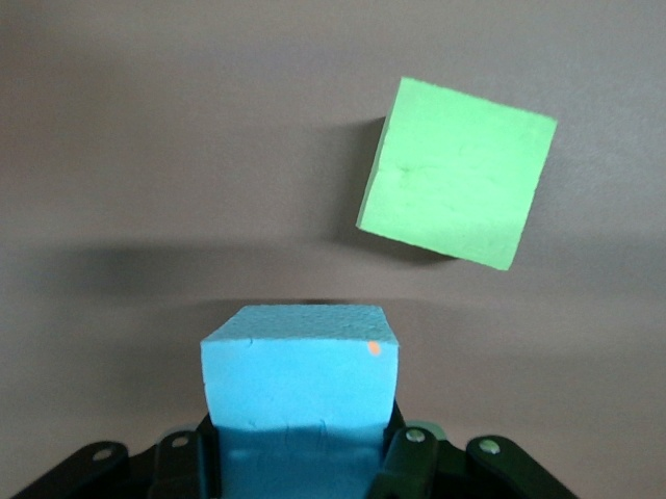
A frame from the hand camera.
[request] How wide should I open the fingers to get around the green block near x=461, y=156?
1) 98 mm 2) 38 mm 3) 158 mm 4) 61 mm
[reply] 4) 61 mm
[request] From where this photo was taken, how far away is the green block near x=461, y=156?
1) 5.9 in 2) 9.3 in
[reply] 1) 5.9 in
